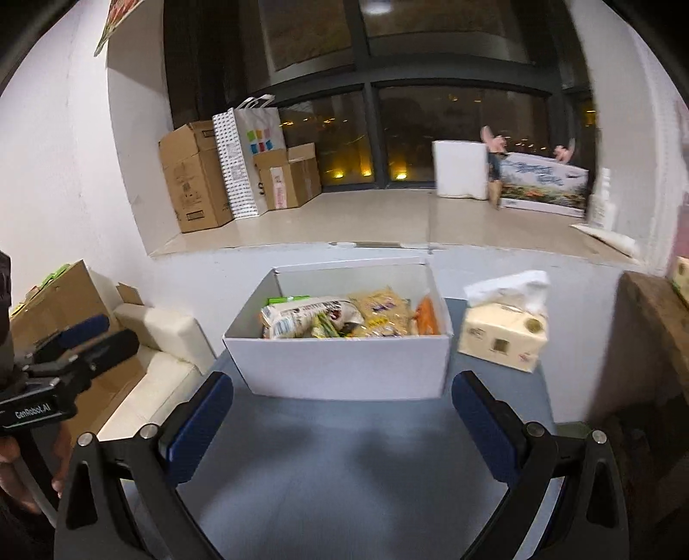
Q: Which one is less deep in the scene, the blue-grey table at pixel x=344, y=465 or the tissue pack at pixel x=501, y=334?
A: the blue-grey table
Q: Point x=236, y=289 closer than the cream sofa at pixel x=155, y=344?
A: yes
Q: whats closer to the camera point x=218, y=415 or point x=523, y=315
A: point x=218, y=415
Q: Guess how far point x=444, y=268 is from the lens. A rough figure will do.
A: roughly 48 cm
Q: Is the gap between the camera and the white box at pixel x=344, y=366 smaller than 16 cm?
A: no
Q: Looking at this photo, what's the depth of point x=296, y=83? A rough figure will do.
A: roughly 76 cm
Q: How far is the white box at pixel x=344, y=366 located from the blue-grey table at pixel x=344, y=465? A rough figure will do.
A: roughly 12 cm
